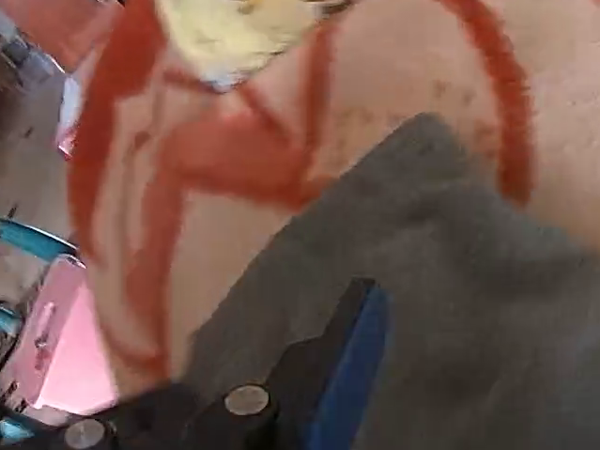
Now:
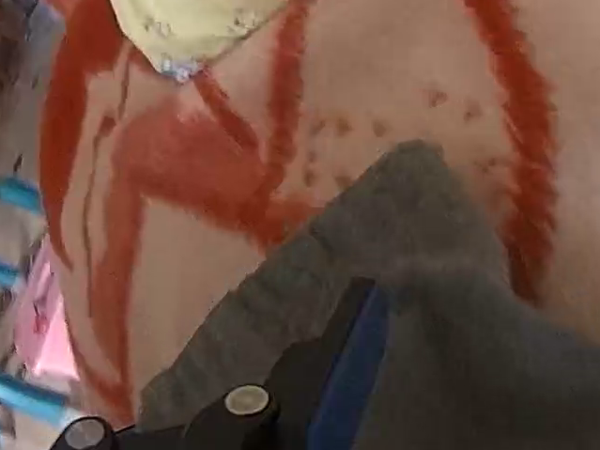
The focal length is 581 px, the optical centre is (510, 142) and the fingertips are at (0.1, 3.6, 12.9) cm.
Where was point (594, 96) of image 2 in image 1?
[559, 76]
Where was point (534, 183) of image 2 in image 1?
[516, 143]
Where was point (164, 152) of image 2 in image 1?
[207, 149]
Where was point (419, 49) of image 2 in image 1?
[426, 54]
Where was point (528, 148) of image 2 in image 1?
[511, 118]
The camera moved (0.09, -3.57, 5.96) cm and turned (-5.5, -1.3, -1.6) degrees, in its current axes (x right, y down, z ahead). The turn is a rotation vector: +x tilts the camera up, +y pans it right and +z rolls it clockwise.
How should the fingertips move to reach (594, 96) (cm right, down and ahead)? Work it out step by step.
Same point in image 1: (559, 76)
Lens distortion: small
Without the rotation = (559, 76) rotated by (5.5, 1.3, 1.6) degrees = (576, 20)
Shift in y = 20 - 96 = -76 px
Pixels from centre = 20 - 142 = -122 px
Depth = (focal length * move down - pixels from centre * move ahead) / shift = (581 * (-3.57) - (-122) * 5.96) / (-76) = (-2074.17 - (-727.12)) / (-76) = -1347.05 / (-76) = 17.7 cm
Right of the camera = (x - centre x) * depth / focal length = (594 - 510) * 17.7 / 581 = 2.6 cm
Down from the camera = (y - centre y) * depth / focal length = (96 - 142) * 17.7 / 581 = -1.4 cm
Offset = (right, down, depth) - fingertips = (2.6, -1.4, 17.7) - (0.1, 3.6, 12.9) = (2.5, -5.0, 4.8) cm
Would closing now pinch that exact spot? no
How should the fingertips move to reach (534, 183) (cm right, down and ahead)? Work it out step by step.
Same point in image 1: (516, 143)
Lens distortion: small
Without the rotation = (516, 143) rotated by (5.5, 1.3, 1.6) degrees = (530, 87)
Shift in y = 87 - 183 = -96 px
Pixels from centre = 87 - 142 = -55 px
Depth = (focal length * move down - pixels from centre * move ahead) / shift = (581 * (-3.57) - (-55) * 5.96) / (-96) = (-2074.17 - (-327.8)) / (-96) = -1746.37 / (-96) = 18.2 cm
Right of the camera = (x - centre x) * depth / focal length = (534 - 510) * 18.2 / 581 = 0.8 cm
Down from the camera = (y - centre y) * depth / focal length = (183 - 142) * 18.2 / 581 = 1.3 cm
Offset = (right, down, depth) - fingertips = (0.8, 1.3, 18.2) - (0.1, 3.6, 12.9) = (0.7, -2.3, 5.3) cm
Would closing now pinch that exact spot? no
